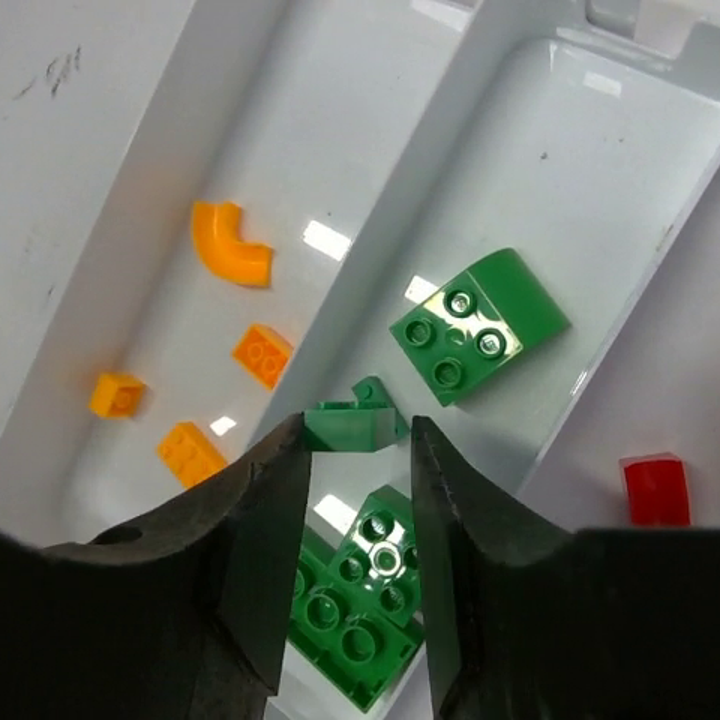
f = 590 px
How far are the pincers' tips from the small green lego seen at (492, 314)? No need to be exact. About 6cm straight-line.
distance left right from fingers to the orange lego seen at (239, 261)? No need to be exact. Something like 5cm to the left.
What is the current distance between the fingertips and the green brick seen at (375, 558)? No need to be exact. My estimate: 6cm.
Camera distance of the orange lego seen at (239, 261)? No need to be exact. It's roughly 23cm from the lens.
